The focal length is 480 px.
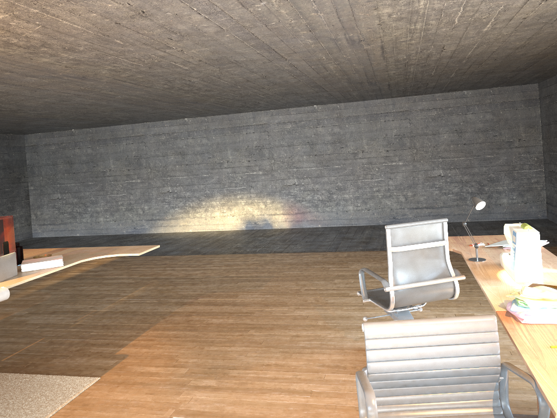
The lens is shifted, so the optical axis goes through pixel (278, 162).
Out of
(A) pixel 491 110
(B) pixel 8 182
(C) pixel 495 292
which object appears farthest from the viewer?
(B) pixel 8 182

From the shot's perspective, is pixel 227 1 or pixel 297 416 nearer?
pixel 297 416

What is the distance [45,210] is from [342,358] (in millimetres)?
10581

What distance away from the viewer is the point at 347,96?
29.4 ft

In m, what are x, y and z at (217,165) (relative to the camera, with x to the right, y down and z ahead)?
(-1.38, 0.08, 10.83)

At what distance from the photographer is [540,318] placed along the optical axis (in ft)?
6.36

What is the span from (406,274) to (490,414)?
4.34ft

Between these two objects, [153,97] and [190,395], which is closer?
[190,395]

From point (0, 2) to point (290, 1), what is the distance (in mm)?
1756

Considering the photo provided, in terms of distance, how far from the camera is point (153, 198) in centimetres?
1125

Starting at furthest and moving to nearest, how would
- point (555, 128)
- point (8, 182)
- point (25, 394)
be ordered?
point (8, 182) → point (555, 128) → point (25, 394)

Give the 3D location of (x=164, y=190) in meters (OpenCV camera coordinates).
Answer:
(-2.65, 0.66, 11.17)

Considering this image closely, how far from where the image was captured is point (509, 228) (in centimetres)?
271

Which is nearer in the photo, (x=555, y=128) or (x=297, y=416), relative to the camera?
(x=297, y=416)

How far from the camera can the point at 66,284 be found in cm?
639

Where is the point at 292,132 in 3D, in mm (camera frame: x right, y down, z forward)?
(312, -644, 10381)

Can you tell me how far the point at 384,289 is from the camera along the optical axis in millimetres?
2957

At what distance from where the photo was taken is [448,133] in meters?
9.60

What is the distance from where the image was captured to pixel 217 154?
1082 centimetres

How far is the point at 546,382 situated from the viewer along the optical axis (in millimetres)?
1478

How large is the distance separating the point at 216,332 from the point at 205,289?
4.91ft

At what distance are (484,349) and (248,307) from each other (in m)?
3.36

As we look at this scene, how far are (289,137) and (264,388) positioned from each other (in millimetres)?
7567
